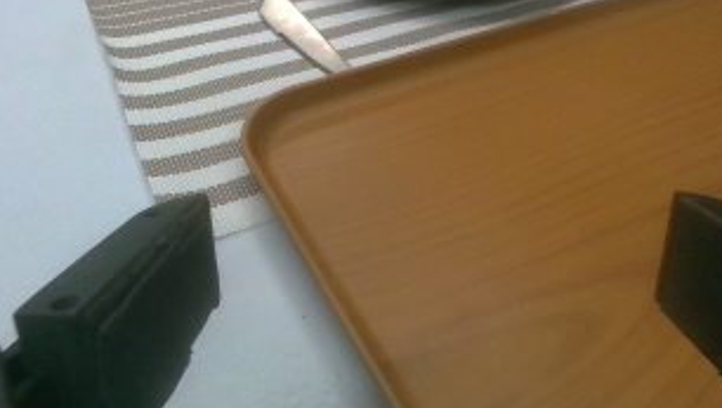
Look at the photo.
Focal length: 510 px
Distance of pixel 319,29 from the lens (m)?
Around 0.281 meters.

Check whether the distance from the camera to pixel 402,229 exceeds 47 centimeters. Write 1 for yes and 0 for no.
0

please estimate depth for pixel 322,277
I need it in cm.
About 16.3 centimeters from the camera.

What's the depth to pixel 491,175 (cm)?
20.7 centimeters.

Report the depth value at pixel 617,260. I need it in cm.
18.1 centimeters, roughly.

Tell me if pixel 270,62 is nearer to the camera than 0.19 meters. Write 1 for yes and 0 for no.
0

